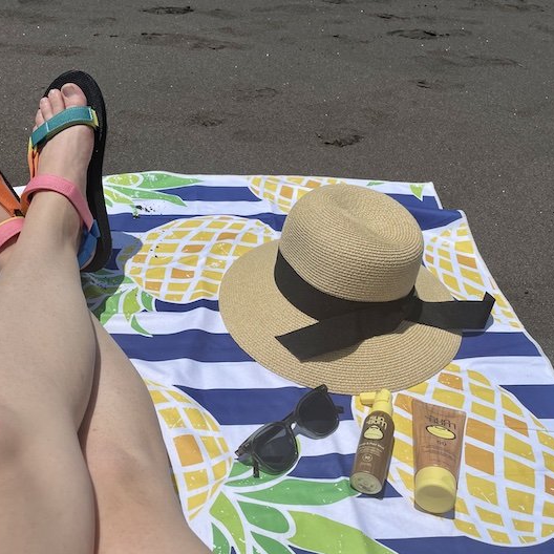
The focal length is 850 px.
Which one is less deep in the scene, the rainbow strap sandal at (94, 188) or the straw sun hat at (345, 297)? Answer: the straw sun hat
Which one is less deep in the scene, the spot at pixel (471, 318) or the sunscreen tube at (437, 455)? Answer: the sunscreen tube at (437, 455)
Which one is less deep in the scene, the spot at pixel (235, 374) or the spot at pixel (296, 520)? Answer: the spot at pixel (296, 520)
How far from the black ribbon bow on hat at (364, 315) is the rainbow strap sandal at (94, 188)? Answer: 42.1 cm
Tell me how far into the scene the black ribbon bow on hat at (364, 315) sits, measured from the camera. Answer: 100.5 cm
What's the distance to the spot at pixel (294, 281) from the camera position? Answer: 102.8 cm
